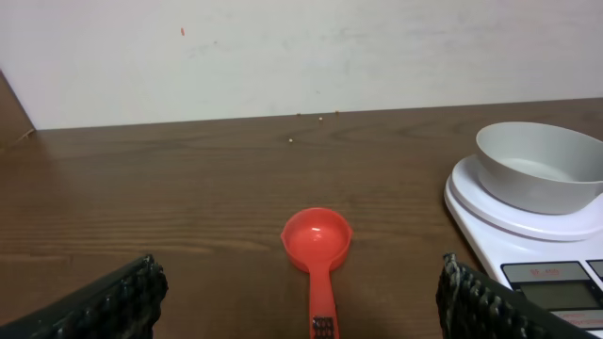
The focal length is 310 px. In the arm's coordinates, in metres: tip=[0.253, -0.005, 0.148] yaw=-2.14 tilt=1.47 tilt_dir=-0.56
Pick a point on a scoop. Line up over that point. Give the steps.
Scoop: at (317, 232)
Where the gripper would land: below the picture
Gap right in the picture: about 0.004 m
Gap up in the picture: about 0.166 m
Picture right, in the arm's axes = (cos(yaw), sin(yaw)) = (cos(-2.14), sin(-2.14)) = (-0.539, -0.842)
Picture up, in the arm's axes = (-sin(yaw), cos(yaw)) = (0.842, -0.539)
Move = gap right * picture right + gap up * picture up = 0.004 * (-0.539, -0.842) + 0.166 * (0.842, -0.539) = (0.138, -0.093) m
New position = tip + move = (0.253, -0.005) + (0.138, -0.093) = (0.391, -0.098) m
Length of the move = sqrt(0.138^2 + (-0.093)^2) = 0.166 m
Already lined up (within 0.02 m)? 0.166 >= 0.02, so no
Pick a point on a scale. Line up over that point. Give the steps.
Scale: at (539, 250)
Where the gripper would land: below the picture
Gap right in the picture: about 0.197 m
Gap up in the picture: about 0.124 m
Picture right, in the arm's axes = (cos(yaw), sin(yaw)) = (cos(-2.14), sin(-2.14)) = (-0.539, -0.842)
Picture up, in the arm's axes = (-sin(yaw), cos(yaw)) = (0.842, -0.539)
Move = gap right * picture right + gap up * picture up = 0.197 * (-0.539, -0.842) + 0.124 * (0.842, -0.539) = (-0.002, -0.233) m
New position = tip + move = (0.253, -0.005) + (-0.002, -0.233) = (0.251, -0.238) m
Length of the move = sqrt((-0.002)^2 + (-0.233)^2) = 0.233 m
Already lined up (within 0.02 m)? 0.233 >= 0.02, so no
